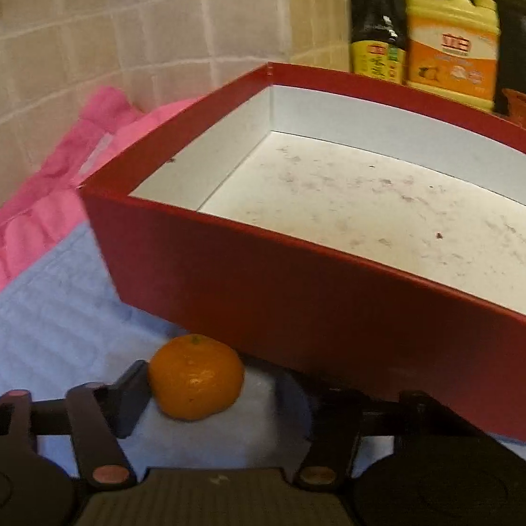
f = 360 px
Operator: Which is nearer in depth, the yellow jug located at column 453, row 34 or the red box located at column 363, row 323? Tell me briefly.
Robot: The red box is in front.
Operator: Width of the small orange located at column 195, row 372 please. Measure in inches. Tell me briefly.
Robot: Looks like 1.5 inches.
